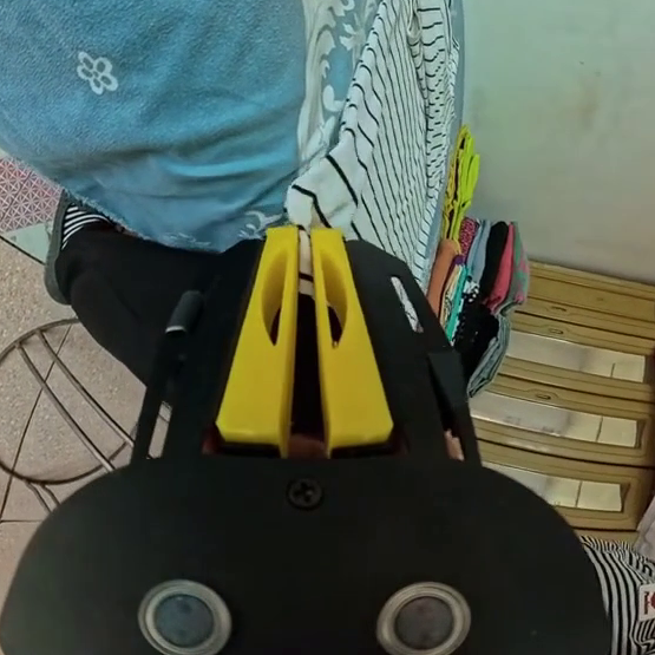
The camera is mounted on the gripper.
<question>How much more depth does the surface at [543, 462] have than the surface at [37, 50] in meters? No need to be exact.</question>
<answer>2.5 metres.</answer>
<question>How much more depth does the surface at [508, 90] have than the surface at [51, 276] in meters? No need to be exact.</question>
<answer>0.7 metres.</answer>
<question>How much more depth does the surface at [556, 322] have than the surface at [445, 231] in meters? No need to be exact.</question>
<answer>1.0 metres.</answer>
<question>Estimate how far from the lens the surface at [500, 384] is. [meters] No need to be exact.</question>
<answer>2.9 metres.</answer>
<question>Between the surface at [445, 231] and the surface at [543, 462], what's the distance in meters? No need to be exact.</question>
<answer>2.4 metres.</answer>
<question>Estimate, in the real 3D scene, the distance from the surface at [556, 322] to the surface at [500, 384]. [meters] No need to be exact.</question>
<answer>0.8 metres.</answer>
